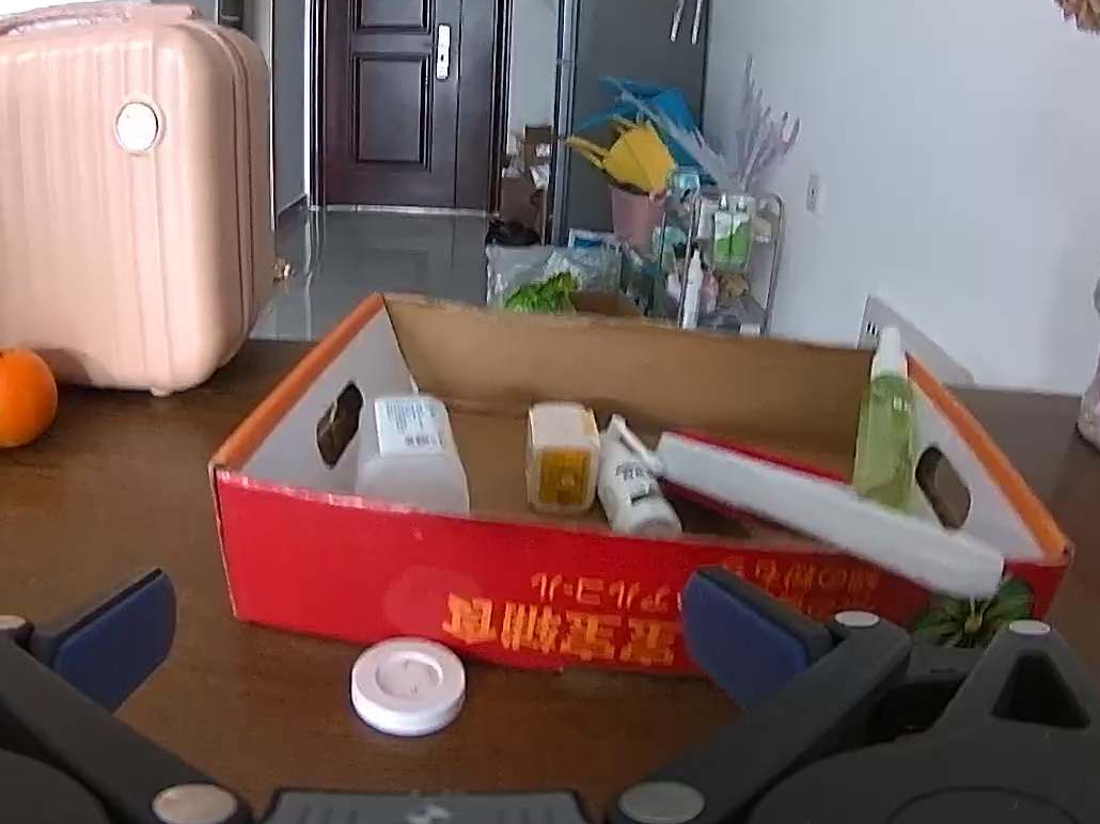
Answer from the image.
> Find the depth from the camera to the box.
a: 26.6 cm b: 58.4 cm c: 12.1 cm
a: 26.6 cm
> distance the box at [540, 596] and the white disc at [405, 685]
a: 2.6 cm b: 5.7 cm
b: 5.7 cm
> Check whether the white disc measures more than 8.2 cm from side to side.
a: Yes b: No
b: No
